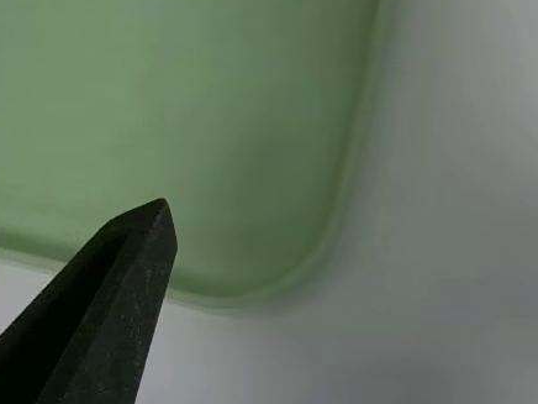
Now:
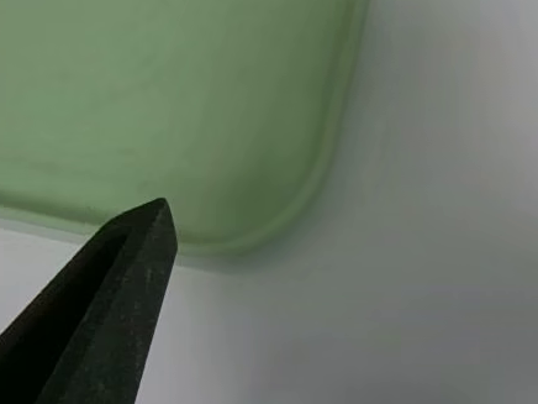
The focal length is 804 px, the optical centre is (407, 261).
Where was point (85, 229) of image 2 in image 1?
hidden
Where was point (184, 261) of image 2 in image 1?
[202, 307]
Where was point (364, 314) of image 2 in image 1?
[375, 362]
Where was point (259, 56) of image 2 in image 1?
[275, 109]
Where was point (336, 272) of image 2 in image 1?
[348, 321]
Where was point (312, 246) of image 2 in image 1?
[325, 296]
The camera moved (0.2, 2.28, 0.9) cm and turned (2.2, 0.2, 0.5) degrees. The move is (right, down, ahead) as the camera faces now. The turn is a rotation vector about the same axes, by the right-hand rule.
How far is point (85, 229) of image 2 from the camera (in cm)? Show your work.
Same point in image 1: hidden, so can't triangulate
Depth ≈ 22.5 cm
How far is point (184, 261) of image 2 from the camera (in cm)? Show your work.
Same point in image 1: (202, 307)
Lens distortion: small
With the camera's turn undone = (202, 307) rotated by (-2.2, -0.2, -0.5) degrees = (199, 340)
Disparity in y = 340 − 261 = 79 px
Pixels from centre = 340 − 261 = 79 px
Depth = (focal length × move down − pixels from centre × move ahead) ÷ disparity = (804 × 2.28 − 79 × 0.9) ÷ 79 = (1833.12 − 71.1) ÷ 79 = 1762.02 ÷ 79 = 22.3 cm
